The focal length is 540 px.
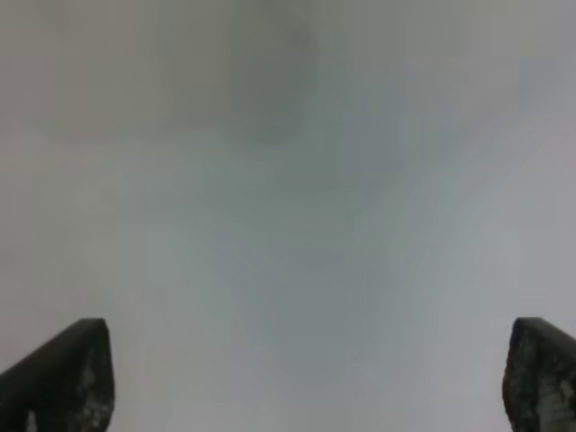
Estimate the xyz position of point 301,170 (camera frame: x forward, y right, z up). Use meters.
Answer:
(0.247, 0.007, 0.022)

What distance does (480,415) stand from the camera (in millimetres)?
274

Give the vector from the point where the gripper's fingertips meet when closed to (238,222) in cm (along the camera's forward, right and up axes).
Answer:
(13.4, -2.7, 2.9)

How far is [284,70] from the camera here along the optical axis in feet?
0.77

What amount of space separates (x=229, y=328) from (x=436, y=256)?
0.11 meters

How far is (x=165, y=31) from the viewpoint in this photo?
0.23 meters

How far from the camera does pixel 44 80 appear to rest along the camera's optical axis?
0.24 metres

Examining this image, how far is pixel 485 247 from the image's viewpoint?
253mm

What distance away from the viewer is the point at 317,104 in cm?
23.9

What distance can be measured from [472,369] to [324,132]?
13.7 centimetres

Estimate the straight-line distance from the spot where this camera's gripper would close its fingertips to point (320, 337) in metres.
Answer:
0.15

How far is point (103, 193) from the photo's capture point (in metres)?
0.25

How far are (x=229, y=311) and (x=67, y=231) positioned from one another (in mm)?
86

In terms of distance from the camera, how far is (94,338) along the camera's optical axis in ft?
0.37

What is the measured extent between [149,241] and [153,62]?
0.268 feet

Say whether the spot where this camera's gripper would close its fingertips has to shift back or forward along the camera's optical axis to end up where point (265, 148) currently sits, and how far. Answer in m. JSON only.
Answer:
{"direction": "forward", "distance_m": 0.125}

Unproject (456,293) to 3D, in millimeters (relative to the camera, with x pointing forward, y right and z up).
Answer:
(260, 81, -35)

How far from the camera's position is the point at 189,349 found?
272 mm

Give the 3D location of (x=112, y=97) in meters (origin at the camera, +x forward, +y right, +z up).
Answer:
(0.241, -0.077, 0.054)

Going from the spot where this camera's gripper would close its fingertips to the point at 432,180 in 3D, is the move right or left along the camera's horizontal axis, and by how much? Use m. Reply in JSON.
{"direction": "right", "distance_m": 0.062}

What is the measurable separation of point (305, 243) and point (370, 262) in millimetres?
32

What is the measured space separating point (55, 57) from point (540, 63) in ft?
0.68
